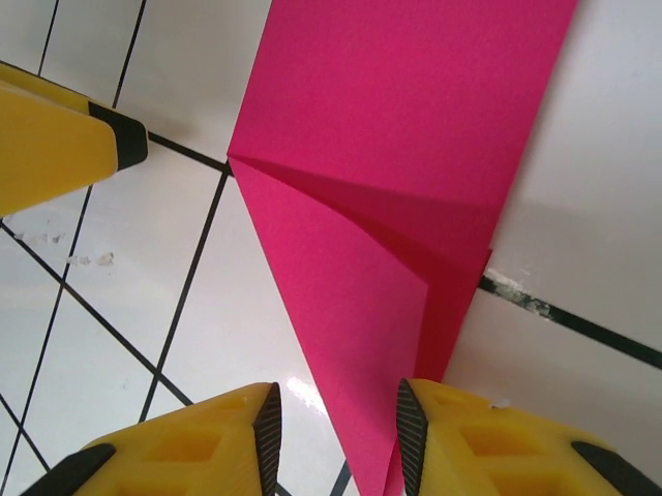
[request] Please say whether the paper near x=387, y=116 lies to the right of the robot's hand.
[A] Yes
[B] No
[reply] A
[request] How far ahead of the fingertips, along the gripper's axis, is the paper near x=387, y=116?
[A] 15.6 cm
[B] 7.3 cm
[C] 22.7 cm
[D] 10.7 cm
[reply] B
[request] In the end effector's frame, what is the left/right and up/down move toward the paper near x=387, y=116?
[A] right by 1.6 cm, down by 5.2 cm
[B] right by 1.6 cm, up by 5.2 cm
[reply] B
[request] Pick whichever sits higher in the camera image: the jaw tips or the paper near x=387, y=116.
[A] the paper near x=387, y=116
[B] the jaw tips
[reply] A
